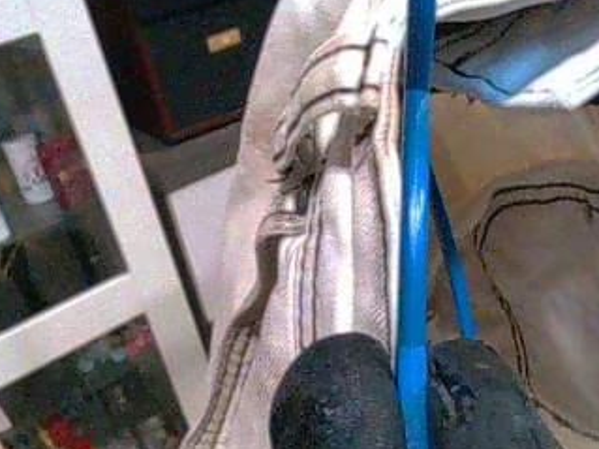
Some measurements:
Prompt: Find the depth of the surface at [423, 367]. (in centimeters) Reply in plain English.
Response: In camera coordinates, the surface at [423, 367] has a depth of 8.1 cm.

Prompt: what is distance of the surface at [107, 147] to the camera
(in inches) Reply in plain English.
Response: The estimated depth of the surface at [107, 147] from the camera is 36.1 in.

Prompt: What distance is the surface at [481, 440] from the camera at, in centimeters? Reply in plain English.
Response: Relative to the camera, the surface at [481, 440] sits at a depth of 7.1 cm.

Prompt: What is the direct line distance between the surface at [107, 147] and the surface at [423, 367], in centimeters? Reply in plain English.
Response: The segment joining the surface at [107, 147] and the surface at [423, 367] has a length of 87.5 cm.

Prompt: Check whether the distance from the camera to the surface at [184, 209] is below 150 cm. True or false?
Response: true

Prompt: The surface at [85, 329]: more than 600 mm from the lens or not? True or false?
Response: true

